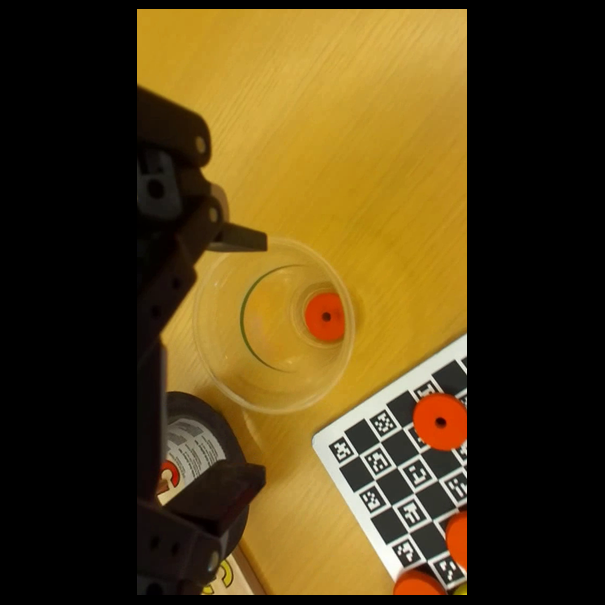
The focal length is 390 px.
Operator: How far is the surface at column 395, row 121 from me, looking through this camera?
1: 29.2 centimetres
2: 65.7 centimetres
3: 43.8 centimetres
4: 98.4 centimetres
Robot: 1
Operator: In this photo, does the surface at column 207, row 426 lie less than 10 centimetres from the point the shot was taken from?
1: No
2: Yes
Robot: 1
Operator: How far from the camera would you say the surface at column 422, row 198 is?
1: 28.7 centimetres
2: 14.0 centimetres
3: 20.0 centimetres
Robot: 1
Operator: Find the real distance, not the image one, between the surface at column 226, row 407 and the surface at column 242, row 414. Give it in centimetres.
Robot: 1.7 centimetres
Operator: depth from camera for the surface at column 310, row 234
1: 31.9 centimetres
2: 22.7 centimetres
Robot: 1
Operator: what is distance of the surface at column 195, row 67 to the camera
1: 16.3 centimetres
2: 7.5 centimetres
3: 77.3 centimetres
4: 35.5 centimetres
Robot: 4
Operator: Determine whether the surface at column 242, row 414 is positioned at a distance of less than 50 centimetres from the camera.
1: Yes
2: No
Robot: 1
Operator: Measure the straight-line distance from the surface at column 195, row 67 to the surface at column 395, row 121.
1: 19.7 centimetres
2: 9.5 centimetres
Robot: 1
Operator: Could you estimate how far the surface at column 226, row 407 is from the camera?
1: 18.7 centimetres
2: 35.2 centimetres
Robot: 2
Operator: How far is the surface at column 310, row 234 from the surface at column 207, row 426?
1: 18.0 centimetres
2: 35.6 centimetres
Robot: 1
